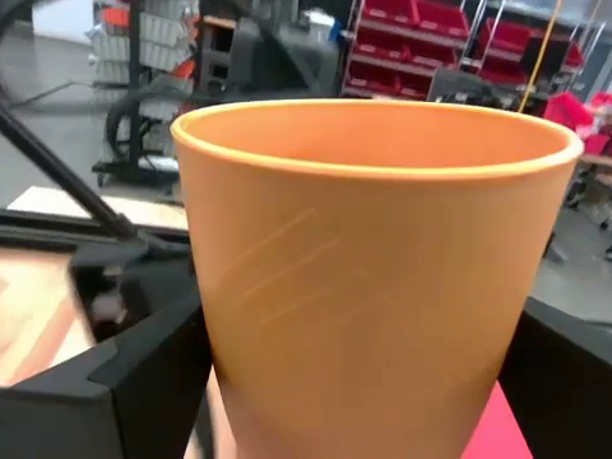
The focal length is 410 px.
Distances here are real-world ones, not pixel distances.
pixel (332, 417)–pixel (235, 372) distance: 2.0 cm
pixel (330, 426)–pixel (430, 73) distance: 447.9 cm
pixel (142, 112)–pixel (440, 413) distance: 272.9 cm
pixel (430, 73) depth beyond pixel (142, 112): 159.0 cm
